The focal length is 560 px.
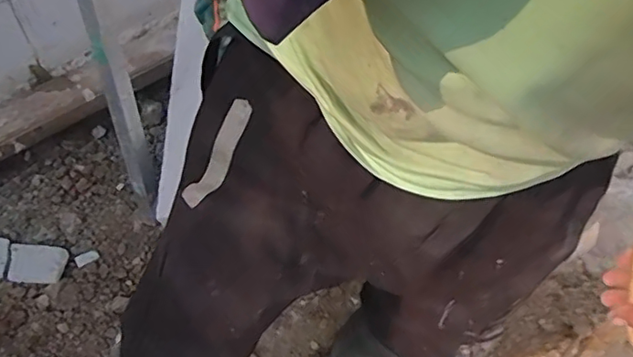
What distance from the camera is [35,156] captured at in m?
1.245

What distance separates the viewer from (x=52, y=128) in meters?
1.165

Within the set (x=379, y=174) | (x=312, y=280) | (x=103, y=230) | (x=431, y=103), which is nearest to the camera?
(x=431, y=103)

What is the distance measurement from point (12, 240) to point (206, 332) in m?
0.752

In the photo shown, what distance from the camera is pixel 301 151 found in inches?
18.13

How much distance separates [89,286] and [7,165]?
14.47 inches

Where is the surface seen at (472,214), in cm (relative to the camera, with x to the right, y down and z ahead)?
(12.6, 3.0, 46.5)

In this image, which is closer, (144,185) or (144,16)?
(144,185)

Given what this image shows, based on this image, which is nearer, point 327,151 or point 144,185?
point 327,151

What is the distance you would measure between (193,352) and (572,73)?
0.425 meters

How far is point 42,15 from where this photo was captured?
1.182m

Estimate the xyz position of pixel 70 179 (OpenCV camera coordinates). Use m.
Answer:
(-0.549, 0.003, 1.225)

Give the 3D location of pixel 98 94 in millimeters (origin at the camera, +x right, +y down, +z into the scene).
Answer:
(-476, -183, 1204)

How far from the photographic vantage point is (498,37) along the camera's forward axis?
10.79 inches

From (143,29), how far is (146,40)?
0.122 ft

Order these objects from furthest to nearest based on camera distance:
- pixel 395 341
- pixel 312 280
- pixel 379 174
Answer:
pixel 395 341
pixel 312 280
pixel 379 174

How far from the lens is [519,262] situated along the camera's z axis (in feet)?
1.781

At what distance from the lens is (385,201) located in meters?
0.472

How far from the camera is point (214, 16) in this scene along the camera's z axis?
20.75 inches

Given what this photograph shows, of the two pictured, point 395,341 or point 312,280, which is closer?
point 312,280

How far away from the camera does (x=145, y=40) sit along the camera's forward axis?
1344 millimetres

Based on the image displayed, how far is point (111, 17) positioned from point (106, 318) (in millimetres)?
675

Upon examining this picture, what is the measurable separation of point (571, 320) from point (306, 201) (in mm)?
919
